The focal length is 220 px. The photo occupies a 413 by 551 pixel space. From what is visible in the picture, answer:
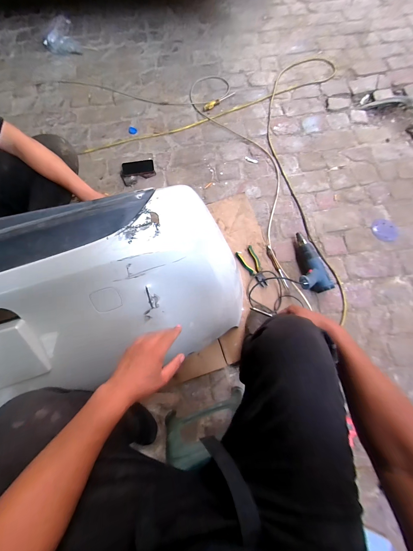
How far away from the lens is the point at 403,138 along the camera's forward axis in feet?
3.766

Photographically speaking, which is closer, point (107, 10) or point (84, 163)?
point (84, 163)

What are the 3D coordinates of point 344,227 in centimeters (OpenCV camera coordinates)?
(65.8, -22.7, 103.8)

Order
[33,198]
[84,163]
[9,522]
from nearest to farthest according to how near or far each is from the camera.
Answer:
[9,522]
[33,198]
[84,163]

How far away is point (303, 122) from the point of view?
1.160 m

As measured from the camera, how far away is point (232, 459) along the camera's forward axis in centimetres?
37.8

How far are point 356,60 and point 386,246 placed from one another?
1.094 meters

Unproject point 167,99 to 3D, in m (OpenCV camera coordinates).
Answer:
(-0.220, -0.980, 1.214)

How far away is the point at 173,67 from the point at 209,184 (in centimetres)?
79.4

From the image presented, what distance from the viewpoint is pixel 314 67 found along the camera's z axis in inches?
48.91

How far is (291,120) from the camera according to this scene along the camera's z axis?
116.0 centimetres

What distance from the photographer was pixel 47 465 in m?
0.294

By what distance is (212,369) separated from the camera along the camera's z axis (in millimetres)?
869

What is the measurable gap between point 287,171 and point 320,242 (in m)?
0.403

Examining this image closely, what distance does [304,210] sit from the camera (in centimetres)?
105.6

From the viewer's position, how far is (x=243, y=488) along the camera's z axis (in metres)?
0.337

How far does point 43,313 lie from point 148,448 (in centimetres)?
65.0

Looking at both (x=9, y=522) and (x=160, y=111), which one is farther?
(x=160, y=111)

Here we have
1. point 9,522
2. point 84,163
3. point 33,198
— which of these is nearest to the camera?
point 9,522

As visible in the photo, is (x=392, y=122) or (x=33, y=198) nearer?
(x=33, y=198)

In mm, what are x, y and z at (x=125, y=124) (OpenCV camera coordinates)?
(-430, -805, 1161)

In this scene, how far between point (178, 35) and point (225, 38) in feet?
0.947

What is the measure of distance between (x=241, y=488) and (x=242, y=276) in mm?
716
